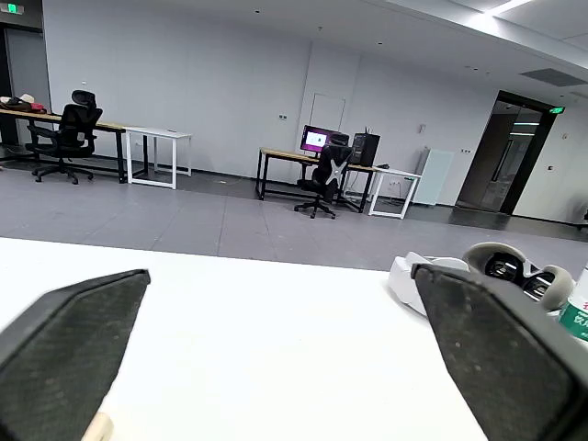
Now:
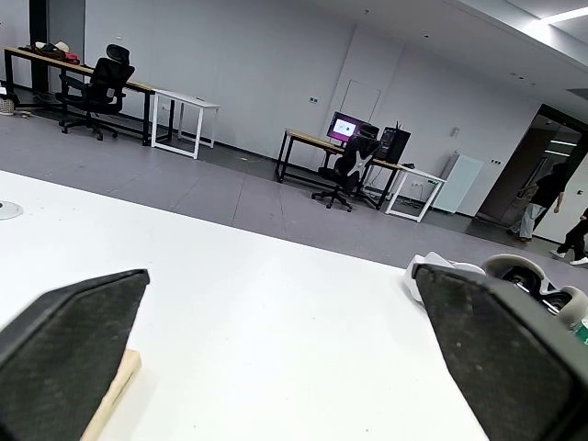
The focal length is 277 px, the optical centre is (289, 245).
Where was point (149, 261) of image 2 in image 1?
hidden
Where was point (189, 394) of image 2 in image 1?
out of view
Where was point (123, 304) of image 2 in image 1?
on the gripper
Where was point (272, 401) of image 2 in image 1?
out of view
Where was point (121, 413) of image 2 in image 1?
out of view
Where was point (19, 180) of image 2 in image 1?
out of view
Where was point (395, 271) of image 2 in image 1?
[380, 275]
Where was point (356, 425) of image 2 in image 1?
out of view
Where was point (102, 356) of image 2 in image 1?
on the gripper
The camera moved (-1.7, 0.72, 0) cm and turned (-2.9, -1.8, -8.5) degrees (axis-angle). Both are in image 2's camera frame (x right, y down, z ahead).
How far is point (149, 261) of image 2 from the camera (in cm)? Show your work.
Same point in image 1: hidden, so can't triangulate
Depth ≈ 32.7 cm
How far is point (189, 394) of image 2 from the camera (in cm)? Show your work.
Same point in image 1: out of view, so can't triangulate
Depth ≈ 20.7 cm
